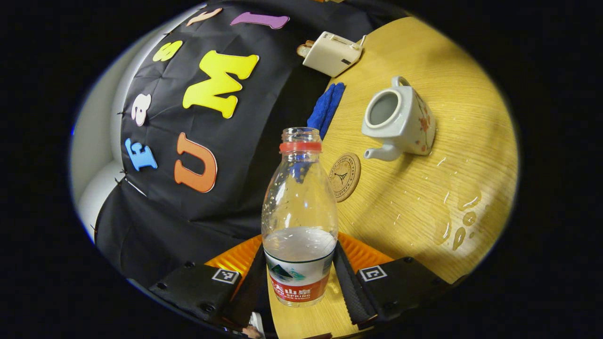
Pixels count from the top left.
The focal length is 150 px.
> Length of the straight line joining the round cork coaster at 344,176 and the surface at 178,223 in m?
In the real scene, the round cork coaster at 344,176 and the surface at 178,223 are separated by 0.955m, point to point.
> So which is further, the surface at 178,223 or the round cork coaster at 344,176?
Of the surface at 178,223 and the round cork coaster at 344,176, the more distant from the viewpoint is the surface at 178,223.
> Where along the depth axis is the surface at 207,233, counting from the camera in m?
The depth of the surface at 207,233 is 0.686m.
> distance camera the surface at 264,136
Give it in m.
The distance from the camera to the surface at 264,136 is 0.589m.
